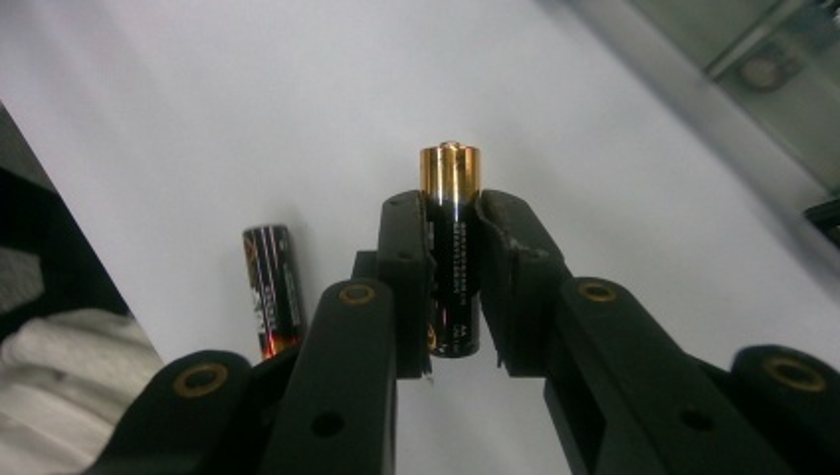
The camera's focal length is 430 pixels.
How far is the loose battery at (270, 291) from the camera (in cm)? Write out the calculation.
Actual size ≈ 1.2 cm
Endpoints: (255, 294), (296, 287)
Apparent size = √((296 − 255)² + (294 − 287)²) = 42 px
Depth = focal length × actual size / apparent size = 430 × 1.2 / 42 = 12.3 cm
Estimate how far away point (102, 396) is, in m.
0.251
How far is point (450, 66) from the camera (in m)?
0.141
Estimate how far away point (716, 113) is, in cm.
12.7
